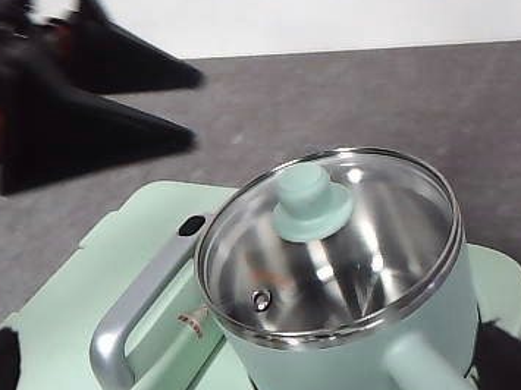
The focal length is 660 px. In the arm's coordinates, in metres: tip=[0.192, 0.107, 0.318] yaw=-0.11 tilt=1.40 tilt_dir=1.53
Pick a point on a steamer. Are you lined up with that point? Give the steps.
Steamer: pixel (354, 352)
Going straight down, the gripper lands: below the picture
Gap right in the picture ≈ -0.006 m
Gap up in the picture ≈ 0.151 m
Picture right, in the arm's axes = (cos(yaw), sin(yaw)) = (cos(-0.11), sin(-0.11)) = (0.994, -0.110)
Picture up, in the arm's axes = (-sin(yaw), cos(yaw)) = (0.110, 0.994)
Move = gap right × picture right + gap up × picture up = -0.006 × (0.994, -0.110) + 0.151 × (0.110, 0.994) = (0.011, 0.151) m
Goal = tip + move = (0.192, 0.107) + (0.011, 0.151) = (0.203, 0.258) m
Length of the move = √(0.011² + 0.151²) = 0.151 m
Lined up (within 0.02 m)? 0.151 ≥ 0.02, so no
